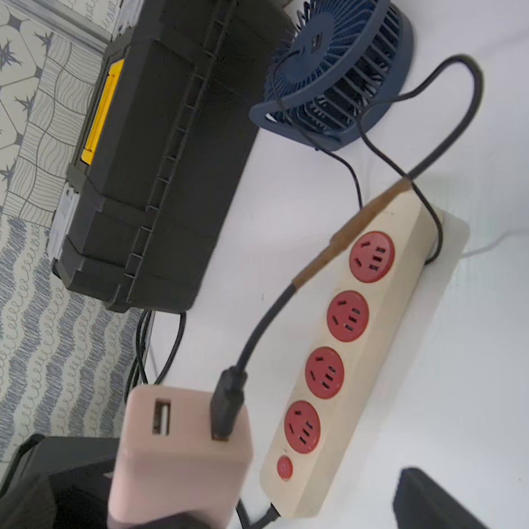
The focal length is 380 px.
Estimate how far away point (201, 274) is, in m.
0.529
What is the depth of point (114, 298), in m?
0.468
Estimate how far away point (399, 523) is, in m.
0.095
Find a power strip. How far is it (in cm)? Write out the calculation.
Position in the image: (389, 252)
Edge pixels: (280, 513), (414, 193)
Size in the image = sqrt((414 - 280)^2 + (513 - 193)^2) = 347 px
Actual size ≈ 25.0 cm
Distance from the camera = focal length * actual size / size in the image = 380 * 25.0 / 347 = 27.4 cm
